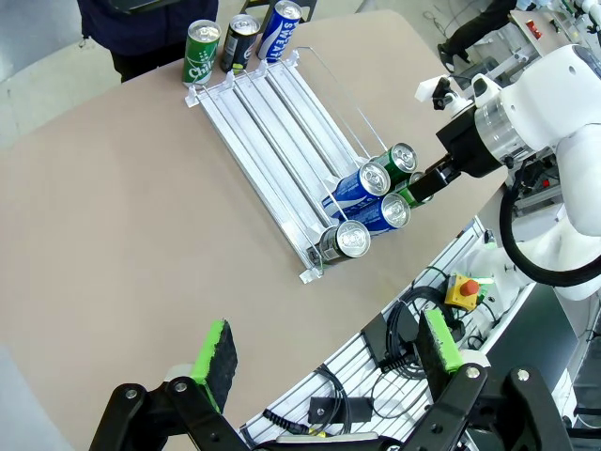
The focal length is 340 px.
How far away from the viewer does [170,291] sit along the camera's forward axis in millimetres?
478

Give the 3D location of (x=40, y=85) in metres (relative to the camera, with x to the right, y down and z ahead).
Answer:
(-1.285, -0.716, 1.224)

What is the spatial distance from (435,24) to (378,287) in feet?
9.39

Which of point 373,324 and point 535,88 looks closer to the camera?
point 535,88

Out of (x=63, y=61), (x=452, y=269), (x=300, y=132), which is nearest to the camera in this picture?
(x=300, y=132)

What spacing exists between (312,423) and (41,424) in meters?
0.52

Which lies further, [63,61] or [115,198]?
[63,61]

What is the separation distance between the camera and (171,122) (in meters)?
0.53

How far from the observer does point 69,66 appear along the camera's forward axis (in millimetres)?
1299

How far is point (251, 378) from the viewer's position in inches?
19.30

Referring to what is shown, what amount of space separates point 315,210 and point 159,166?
272mm

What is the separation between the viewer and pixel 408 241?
652 millimetres

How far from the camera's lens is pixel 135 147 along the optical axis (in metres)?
0.50

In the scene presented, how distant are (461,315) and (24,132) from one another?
187.4cm

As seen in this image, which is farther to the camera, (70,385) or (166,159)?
(166,159)

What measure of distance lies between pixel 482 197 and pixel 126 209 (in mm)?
781

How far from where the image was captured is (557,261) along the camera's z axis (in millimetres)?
617

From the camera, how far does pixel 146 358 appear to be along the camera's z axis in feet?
1.45

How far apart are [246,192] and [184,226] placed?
0.384ft

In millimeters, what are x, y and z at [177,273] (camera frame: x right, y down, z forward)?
(-183, 66, 487)

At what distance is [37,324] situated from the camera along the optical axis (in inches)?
15.29

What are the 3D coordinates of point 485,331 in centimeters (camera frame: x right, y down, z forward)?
(53.5, 29.2, 84.9)

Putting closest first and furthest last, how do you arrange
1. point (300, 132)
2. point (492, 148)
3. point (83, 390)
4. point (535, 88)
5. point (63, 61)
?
1. point (535, 88)
2. point (492, 148)
3. point (83, 390)
4. point (300, 132)
5. point (63, 61)
